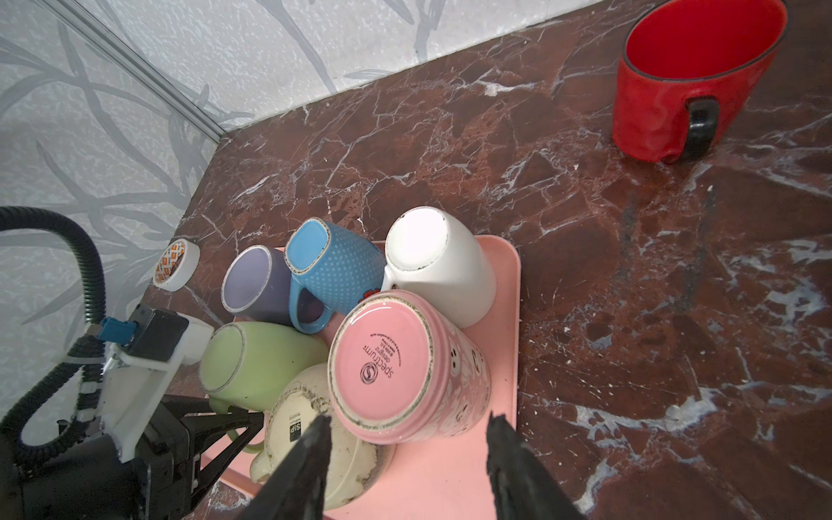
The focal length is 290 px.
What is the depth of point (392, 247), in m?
0.225
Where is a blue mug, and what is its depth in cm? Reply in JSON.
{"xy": [336, 262], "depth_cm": 26.2}
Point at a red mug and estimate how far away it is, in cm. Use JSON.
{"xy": [700, 47], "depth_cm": 24.3}
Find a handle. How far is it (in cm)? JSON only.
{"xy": [703, 107], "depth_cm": 19.4}
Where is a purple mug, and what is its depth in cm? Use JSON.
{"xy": [258, 275], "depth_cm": 31.2}
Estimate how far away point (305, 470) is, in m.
0.071
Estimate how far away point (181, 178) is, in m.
0.726
